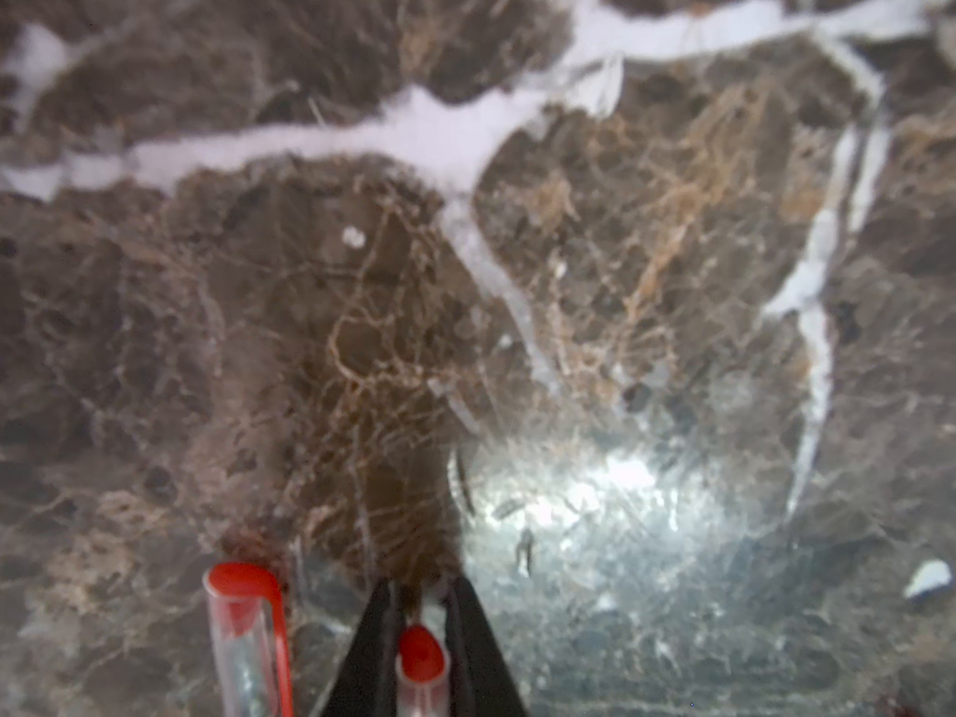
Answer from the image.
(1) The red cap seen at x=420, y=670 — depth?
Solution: 3.3 in
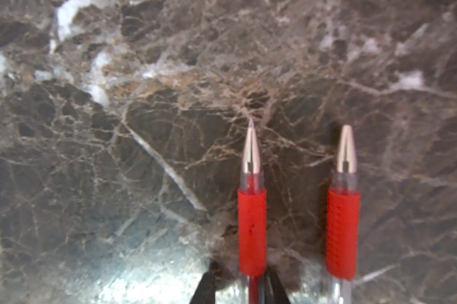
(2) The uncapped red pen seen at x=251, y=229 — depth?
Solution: 3.4 in
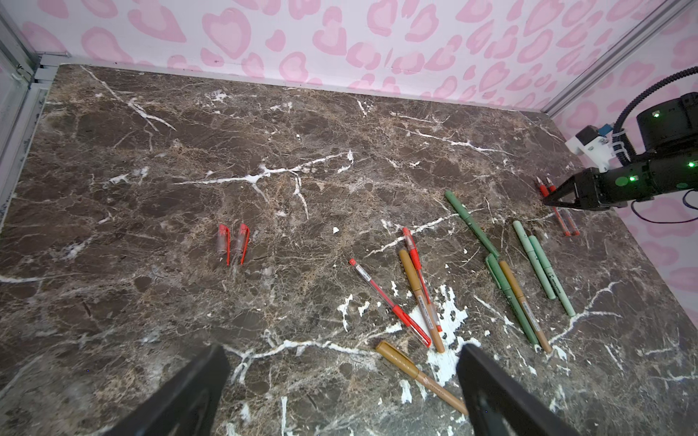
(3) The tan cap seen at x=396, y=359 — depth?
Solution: 11.9 in
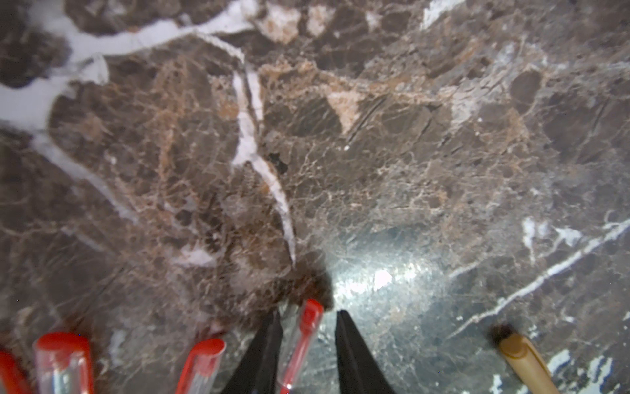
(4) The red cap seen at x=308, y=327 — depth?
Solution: 3.8 in
